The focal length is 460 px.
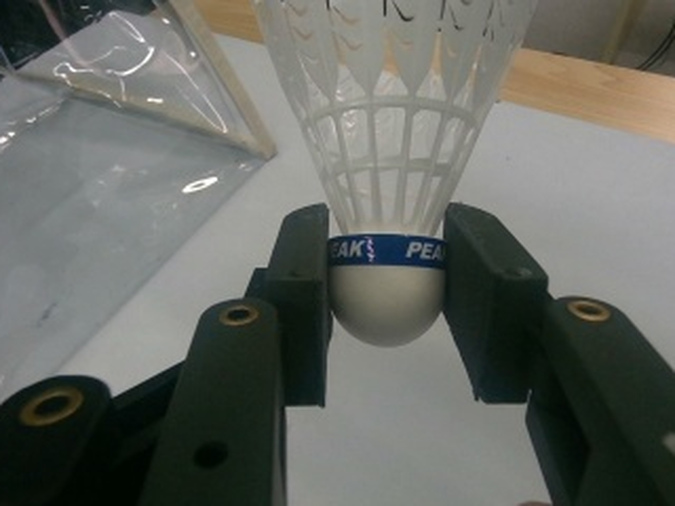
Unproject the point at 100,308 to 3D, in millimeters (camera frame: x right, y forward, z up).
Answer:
(-127, 249, -30)

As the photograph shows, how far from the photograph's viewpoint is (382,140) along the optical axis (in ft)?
0.32

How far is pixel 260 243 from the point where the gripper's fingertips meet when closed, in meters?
0.16

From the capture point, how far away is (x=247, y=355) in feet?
0.22

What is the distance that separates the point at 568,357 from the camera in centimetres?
6.7

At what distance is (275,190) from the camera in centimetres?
28.6

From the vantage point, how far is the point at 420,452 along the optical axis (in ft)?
0.62

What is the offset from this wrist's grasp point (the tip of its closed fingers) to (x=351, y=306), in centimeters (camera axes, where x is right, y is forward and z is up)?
(-1.0, -1.1, -0.3)

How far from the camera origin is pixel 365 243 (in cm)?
9.8

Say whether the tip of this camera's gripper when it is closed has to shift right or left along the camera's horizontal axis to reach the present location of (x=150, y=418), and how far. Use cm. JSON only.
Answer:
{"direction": "left", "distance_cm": 4.2}

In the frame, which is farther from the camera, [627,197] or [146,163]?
[146,163]

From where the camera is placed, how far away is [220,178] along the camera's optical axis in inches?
11.66

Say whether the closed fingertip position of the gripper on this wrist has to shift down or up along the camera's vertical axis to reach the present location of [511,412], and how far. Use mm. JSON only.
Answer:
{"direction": "down", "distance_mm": 60}

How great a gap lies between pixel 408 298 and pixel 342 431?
12.1cm

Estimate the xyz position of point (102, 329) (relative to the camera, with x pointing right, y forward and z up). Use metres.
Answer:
(-0.123, 0.243, -0.040)

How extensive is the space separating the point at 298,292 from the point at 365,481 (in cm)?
13.8

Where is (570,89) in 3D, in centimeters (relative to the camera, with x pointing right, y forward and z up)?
(17.6, 33.8, 12.3)

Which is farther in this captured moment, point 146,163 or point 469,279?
point 146,163

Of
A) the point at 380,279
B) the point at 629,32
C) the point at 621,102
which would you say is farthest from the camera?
the point at 629,32

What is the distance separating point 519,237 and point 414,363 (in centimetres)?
9.2

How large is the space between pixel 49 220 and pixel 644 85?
0.43 m

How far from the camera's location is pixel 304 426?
0.659 feet

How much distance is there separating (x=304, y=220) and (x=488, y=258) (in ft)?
0.14

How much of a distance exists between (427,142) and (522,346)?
0.150 feet

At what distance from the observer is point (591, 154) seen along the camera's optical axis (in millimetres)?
271

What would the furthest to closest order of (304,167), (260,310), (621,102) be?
(621,102), (304,167), (260,310)

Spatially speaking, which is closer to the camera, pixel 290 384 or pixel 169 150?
pixel 290 384
